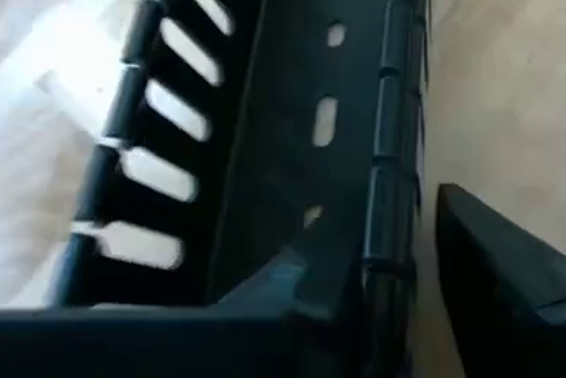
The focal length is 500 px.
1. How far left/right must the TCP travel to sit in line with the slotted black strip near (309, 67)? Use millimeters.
I'd say 24mm to the left.
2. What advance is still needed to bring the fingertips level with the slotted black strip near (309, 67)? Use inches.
The slotted black strip near (309, 67) is 1.5in ahead.
